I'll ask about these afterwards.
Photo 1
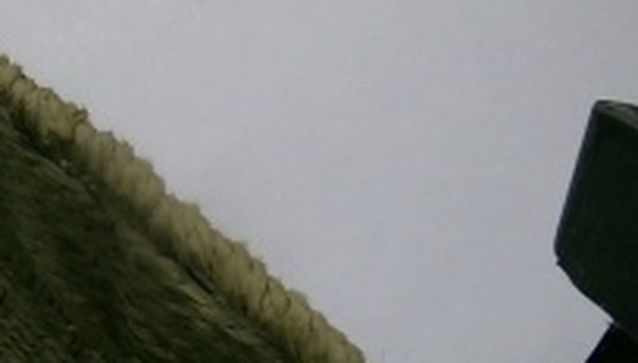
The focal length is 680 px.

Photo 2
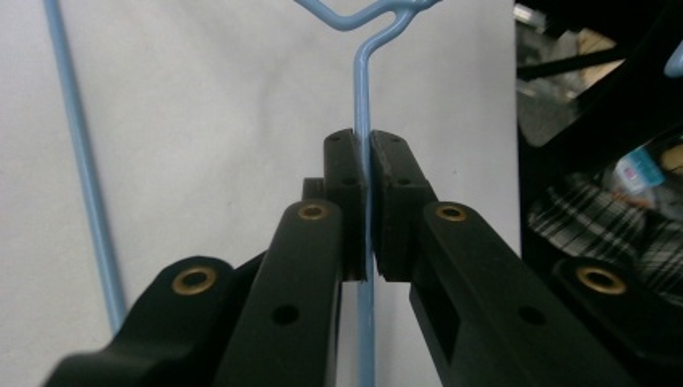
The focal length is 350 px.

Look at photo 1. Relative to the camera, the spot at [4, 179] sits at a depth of 120 millimetres.
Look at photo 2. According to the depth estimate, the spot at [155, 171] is 128 millimetres from the camera.
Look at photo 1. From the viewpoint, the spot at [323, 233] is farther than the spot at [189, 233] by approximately 147 millimetres.
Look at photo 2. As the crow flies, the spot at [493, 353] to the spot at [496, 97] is 188 millimetres.
